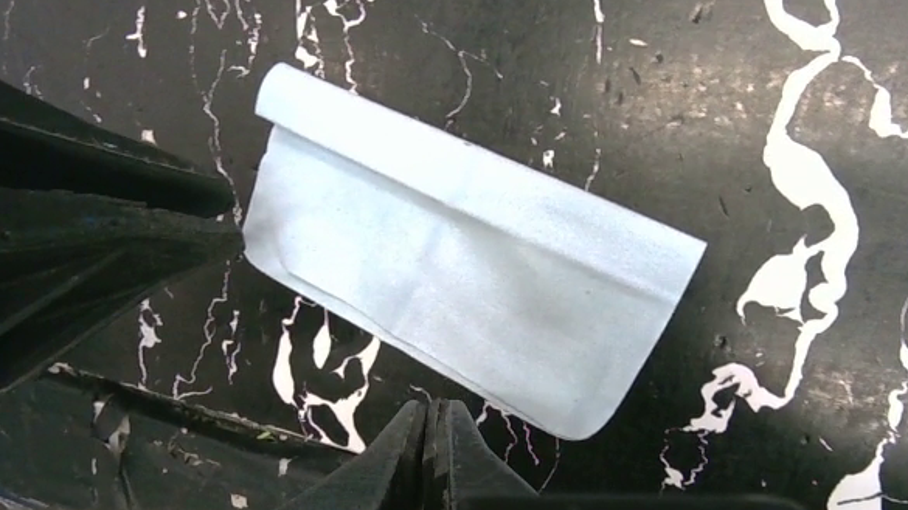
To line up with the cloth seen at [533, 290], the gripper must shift right.
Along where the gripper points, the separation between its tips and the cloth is 1.6 in.
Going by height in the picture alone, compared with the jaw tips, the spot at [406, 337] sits higher.
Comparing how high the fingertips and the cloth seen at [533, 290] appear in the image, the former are lower.
